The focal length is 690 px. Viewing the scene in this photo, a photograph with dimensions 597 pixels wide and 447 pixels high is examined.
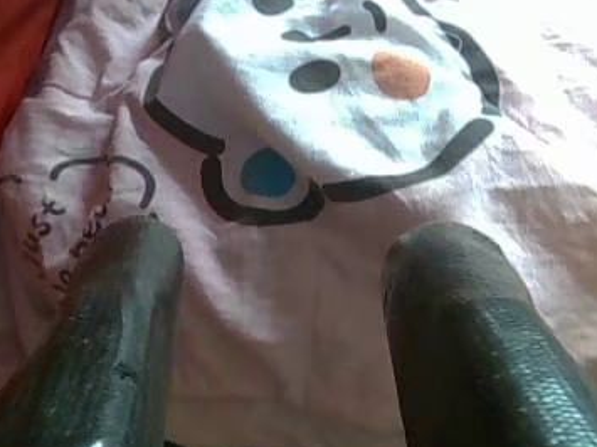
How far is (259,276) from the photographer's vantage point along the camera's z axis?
29.6cm

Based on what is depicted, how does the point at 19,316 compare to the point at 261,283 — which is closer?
the point at 261,283

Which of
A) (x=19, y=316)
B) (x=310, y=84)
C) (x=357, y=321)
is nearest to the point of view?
(x=357, y=321)

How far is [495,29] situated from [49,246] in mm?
261

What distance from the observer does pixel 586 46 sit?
14.35 inches

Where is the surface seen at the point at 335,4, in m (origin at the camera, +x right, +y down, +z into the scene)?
(0.018, -0.115, 0.358)

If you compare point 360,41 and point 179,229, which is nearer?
point 179,229

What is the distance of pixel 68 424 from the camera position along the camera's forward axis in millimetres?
56

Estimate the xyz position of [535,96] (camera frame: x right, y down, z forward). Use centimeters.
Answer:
(11.4, -6.2, 34.0)

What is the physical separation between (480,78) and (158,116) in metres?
0.160

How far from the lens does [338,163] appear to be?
29.8 cm

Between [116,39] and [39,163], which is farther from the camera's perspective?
[116,39]

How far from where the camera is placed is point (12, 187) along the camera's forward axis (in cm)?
35.1

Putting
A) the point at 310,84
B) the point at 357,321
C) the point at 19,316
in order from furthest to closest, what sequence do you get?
the point at 19,316 → the point at 310,84 → the point at 357,321

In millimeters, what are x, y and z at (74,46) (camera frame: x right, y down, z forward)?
(-135, -106, 392)

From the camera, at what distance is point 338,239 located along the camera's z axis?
29.1cm

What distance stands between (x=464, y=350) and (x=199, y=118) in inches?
10.53

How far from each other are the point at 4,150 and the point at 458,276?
33.7 cm

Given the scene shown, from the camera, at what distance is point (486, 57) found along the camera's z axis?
13.85 inches

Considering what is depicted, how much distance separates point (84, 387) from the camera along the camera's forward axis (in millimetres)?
60

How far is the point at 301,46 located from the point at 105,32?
135 millimetres

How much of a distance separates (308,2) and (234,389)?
201 millimetres

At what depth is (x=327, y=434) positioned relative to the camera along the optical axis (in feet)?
0.981
